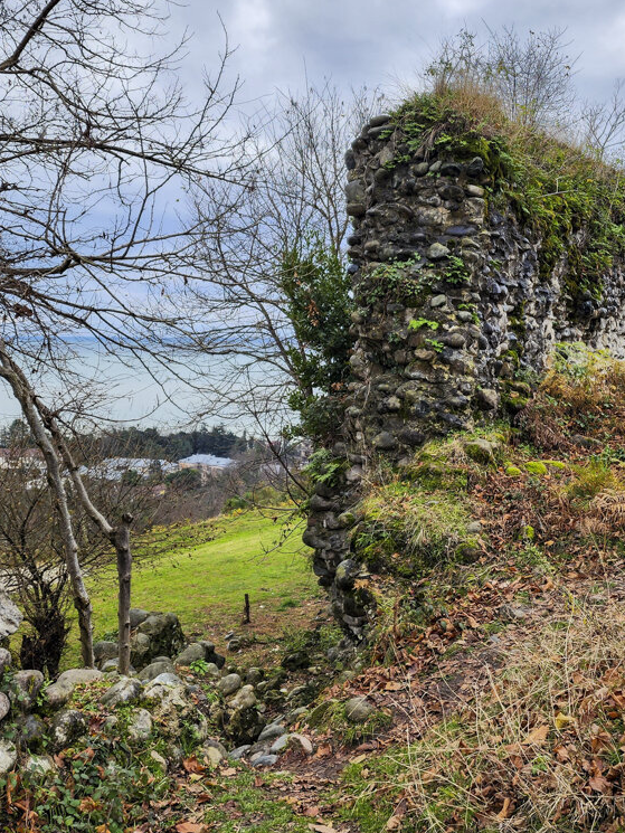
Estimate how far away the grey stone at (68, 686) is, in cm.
392.0
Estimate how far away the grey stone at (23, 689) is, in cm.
352.7
